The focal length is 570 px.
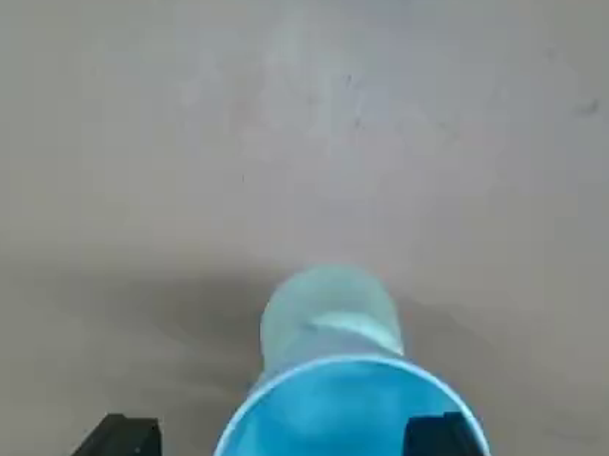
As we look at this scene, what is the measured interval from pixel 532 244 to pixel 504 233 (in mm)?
17

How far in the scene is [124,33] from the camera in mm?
301

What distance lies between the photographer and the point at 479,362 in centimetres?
31.3

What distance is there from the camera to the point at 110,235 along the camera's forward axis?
30.8 cm

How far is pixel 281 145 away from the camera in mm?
305

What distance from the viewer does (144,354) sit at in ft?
1.02

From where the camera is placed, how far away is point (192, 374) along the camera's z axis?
312mm

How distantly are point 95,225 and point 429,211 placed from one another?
0.18 meters

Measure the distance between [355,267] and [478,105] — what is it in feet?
0.36

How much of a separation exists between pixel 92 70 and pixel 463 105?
196 mm

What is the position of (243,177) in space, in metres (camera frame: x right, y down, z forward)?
(-0.032, -0.027, 0.306)

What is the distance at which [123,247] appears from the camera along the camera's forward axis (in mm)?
308

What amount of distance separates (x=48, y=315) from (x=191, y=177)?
10.8cm

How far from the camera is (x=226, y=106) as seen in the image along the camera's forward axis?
30.4 cm

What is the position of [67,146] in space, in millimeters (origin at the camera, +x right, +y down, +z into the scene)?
(-124, -43, 305)

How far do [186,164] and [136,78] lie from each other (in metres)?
0.05

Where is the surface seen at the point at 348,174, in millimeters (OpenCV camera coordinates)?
(23, -28, 307)

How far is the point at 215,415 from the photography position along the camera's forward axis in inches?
12.36
